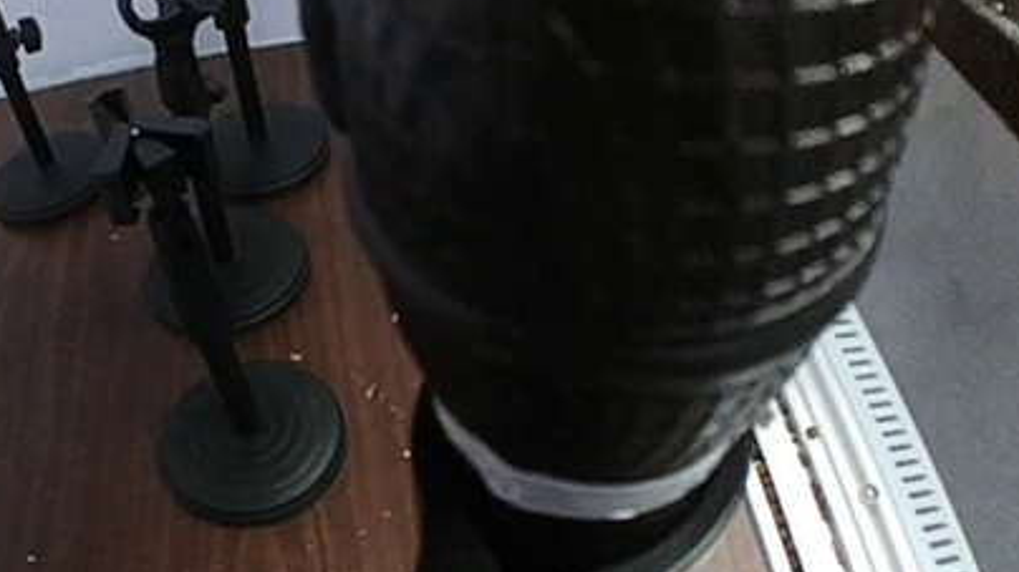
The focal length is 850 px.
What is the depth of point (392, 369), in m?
0.522
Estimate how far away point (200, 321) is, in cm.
39.5
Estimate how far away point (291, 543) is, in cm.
45.6
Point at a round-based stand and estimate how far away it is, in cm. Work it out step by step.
Position in the image: (261, 480)
Opposite edges: (160, 444), (344, 444)
Size in pixels = 344 - 160 = 184 px
Actual size ≈ 11.0 cm
Depth = focal length · actual size / size in pixels = 850 · 11.0 / 184 = 50.8 cm
